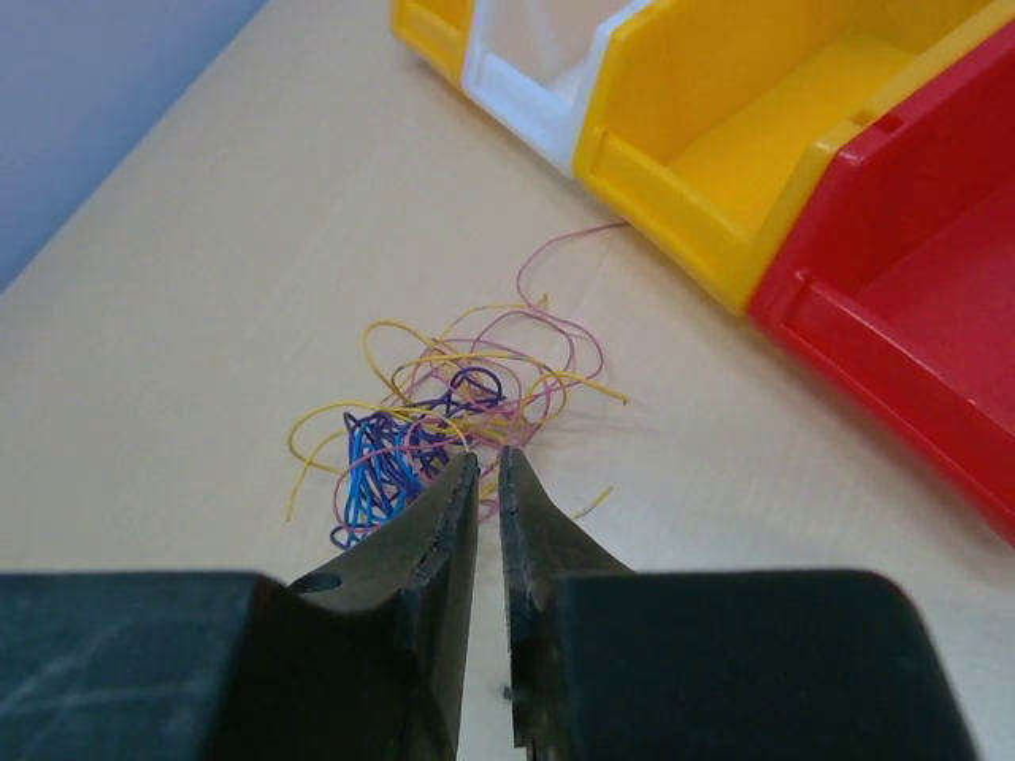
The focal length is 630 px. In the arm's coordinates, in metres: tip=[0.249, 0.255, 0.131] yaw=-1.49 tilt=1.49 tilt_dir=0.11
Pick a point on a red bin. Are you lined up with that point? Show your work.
Red bin: pixel (904, 270)
Going straight down, the gripper lands at: (604, 593)
Error right in the picture ~ 0.136 m
Error up in the picture ~ 0.110 m
Picture right, in the arm's axes = (cos(yaw), sin(yaw)) = (cos(-1.49), sin(-1.49)) = (0.081, -0.997)
Picture up, in the arm's axes = (-sin(yaw), cos(yaw)) = (0.997, 0.081)
Move = error right * picture right + error up * picture up = 0.136 * (0.081, -0.997) + 0.110 * (0.997, 0.081) = (0.121, -0.127) m
Target = tip + move = (0.249, 0.255) + (0.121, -0.127) = (0.370, 0.128) m
Distance to move = sqrt(0.121**2 + (-0.127)**2) = 0.175 m
Lined up (within 0.02 m)? 0.175 >= 0.02, so no
